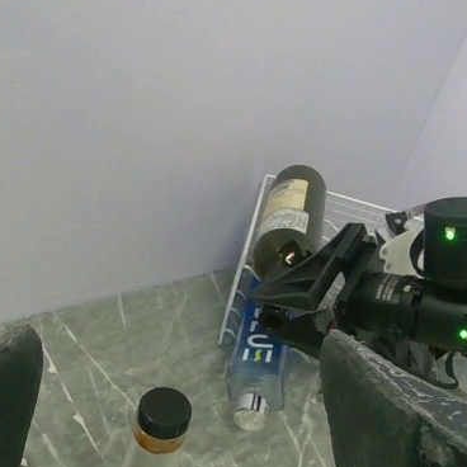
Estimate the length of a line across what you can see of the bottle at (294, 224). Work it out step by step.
Physical size ≈ 7.0 cm
Edges: (260, 219), (321, 229)
Apparent size = √((321 - 260)² + (229 - 219)²) = 62 px
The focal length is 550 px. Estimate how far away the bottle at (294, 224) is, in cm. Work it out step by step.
Distance from the camera = focal length · physical size / apparent size = 550 · 7.0 / 62 = 62.1 cm
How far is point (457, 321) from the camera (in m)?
0.396
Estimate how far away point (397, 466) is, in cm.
8.9
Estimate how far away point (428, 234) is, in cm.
39.9
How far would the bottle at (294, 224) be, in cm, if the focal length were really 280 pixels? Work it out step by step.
Distance from the camera = focal length · physical size / apparent size = 280 · 7.0 / 62 = 31.6 cm
